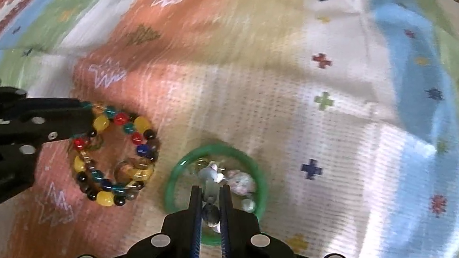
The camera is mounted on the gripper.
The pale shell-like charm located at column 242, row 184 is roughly 2.0 cm across.
